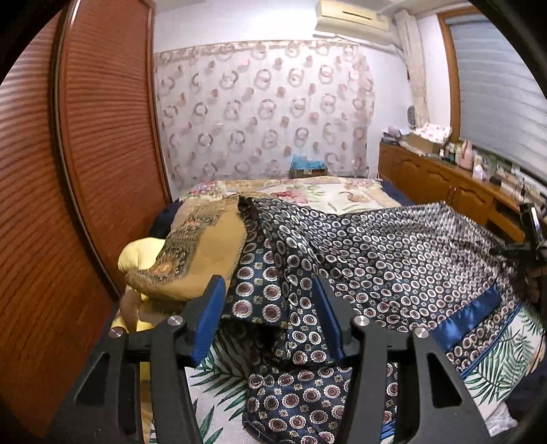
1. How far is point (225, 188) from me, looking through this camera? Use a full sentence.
In camera coordinates, point (225, 188) has a depth of 51 in.
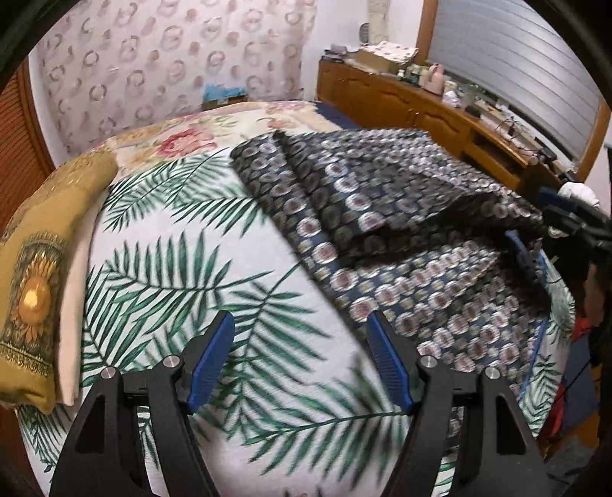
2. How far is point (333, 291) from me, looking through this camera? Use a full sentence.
In camera coordinates, point (333, 291) has a depth of 6 in.
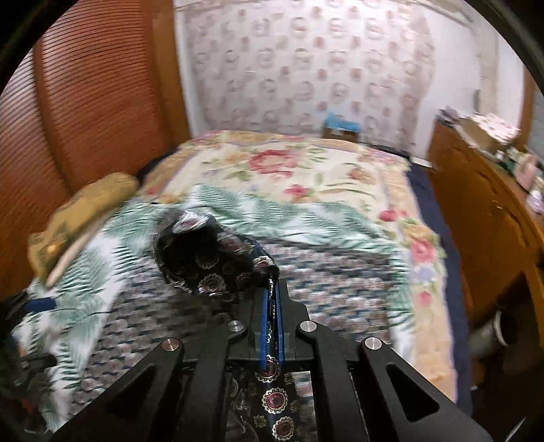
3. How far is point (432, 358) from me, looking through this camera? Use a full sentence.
In camera coordinates, point (432, 358) has a depth of 14 in.
